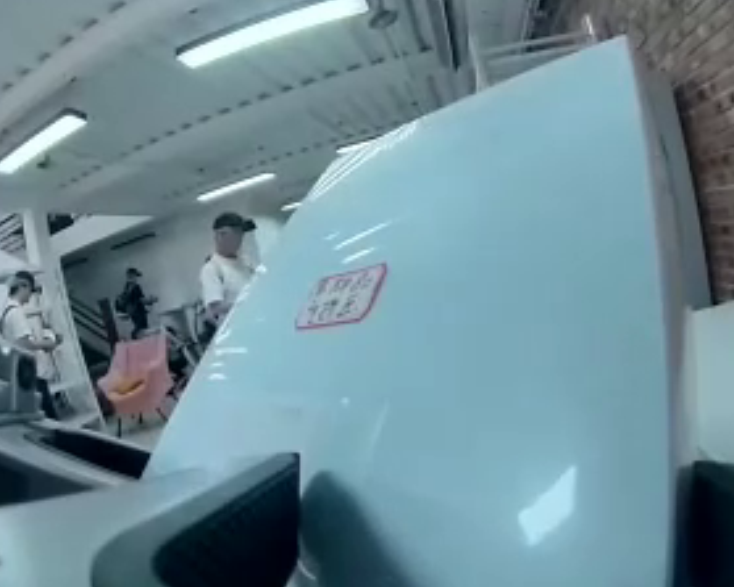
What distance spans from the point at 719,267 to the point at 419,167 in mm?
1485

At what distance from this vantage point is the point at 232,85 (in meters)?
3.360

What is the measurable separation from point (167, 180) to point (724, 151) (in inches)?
198.13

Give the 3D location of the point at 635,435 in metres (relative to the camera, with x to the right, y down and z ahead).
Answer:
(0.044, 0.025, 0.054)

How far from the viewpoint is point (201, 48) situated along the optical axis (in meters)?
2.074

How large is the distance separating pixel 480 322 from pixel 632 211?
4.7 cm

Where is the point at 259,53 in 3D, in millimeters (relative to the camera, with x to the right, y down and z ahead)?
(-949, -1877, 2953)

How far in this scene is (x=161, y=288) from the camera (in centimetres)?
485.0

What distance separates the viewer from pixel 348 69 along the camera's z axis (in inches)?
134.51

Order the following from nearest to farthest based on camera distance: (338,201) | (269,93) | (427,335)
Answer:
(427,335) → (338,201) → (269,93)

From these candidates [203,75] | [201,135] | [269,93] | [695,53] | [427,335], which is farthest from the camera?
[201,135]

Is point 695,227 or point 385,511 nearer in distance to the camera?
point 385,511

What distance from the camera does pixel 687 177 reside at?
98.9 centimetres

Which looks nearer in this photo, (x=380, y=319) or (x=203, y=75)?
(x=380, y=319)

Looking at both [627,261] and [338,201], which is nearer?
[627,261]

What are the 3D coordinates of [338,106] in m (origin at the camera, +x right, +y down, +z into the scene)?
(-0.369, -1.941, 3.996)

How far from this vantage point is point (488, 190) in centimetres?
11.1

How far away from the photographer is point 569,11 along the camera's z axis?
1770mm

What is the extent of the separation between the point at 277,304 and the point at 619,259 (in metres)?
0.122

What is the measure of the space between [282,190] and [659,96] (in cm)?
406.6

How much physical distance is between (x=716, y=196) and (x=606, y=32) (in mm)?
1051

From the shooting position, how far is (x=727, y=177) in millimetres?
865

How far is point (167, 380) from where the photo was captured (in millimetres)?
3783
